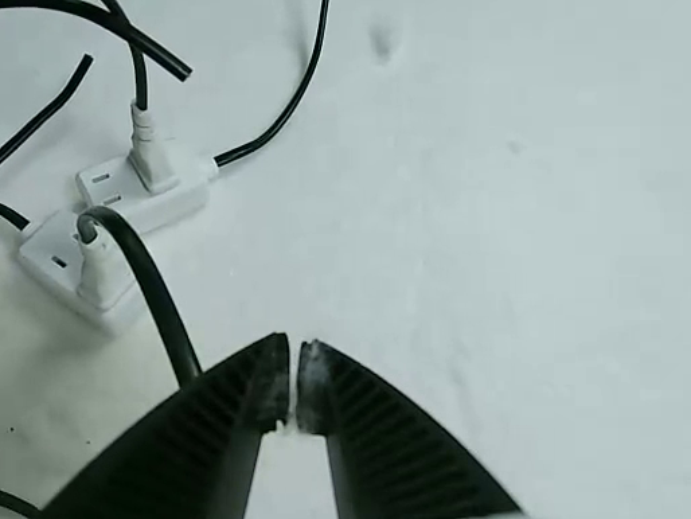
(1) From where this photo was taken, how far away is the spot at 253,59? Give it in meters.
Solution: ~0.299 m.
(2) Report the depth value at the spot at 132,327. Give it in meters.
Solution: ~0.237 m.
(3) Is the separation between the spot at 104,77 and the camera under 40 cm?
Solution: Yes.
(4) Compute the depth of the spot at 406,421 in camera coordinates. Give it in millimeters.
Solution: ~108 mm.
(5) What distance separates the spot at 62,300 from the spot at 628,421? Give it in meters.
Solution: ~0.226 m.
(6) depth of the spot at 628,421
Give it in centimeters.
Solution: ~24.4 cm.
